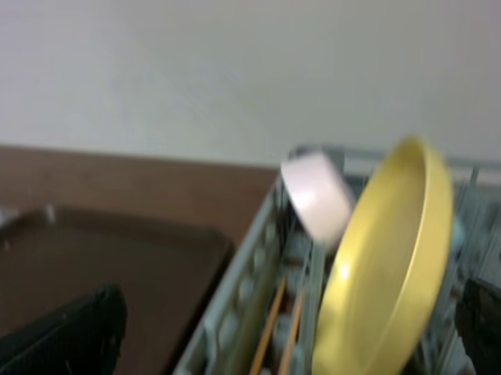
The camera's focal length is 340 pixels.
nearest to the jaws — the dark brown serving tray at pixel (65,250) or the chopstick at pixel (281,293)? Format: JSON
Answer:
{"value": "chopstick"}
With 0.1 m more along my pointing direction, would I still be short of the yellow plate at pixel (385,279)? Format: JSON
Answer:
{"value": true}
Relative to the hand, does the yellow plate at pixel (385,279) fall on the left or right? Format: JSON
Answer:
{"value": "right"}
